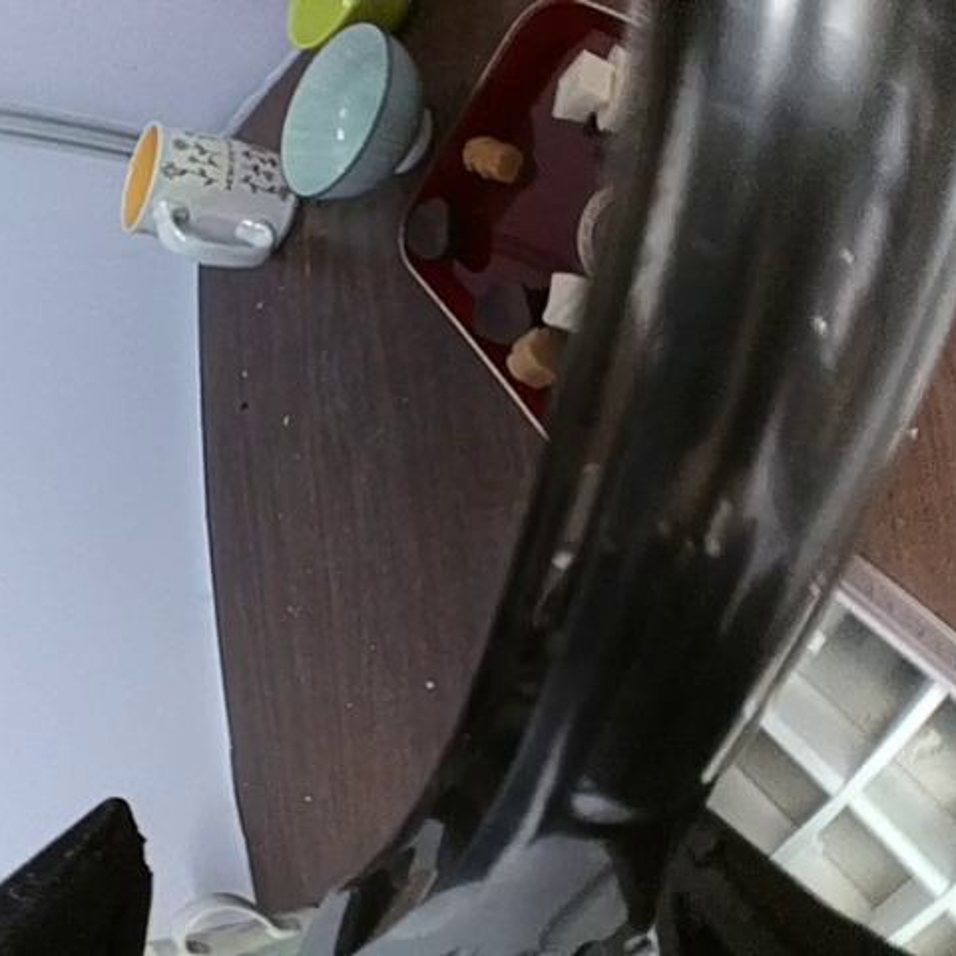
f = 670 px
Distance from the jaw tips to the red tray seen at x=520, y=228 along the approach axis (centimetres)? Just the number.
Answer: 26.9
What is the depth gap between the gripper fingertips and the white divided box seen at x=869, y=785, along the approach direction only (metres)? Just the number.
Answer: 0.035
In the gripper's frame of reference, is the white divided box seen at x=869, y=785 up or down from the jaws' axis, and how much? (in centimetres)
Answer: down by 4.5
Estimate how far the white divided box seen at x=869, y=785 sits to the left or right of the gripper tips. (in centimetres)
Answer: right by 13.0
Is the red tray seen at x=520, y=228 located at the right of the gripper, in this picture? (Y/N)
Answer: Y
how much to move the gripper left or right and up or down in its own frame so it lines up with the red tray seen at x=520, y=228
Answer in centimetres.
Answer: right by 5.8, then up by 8.1
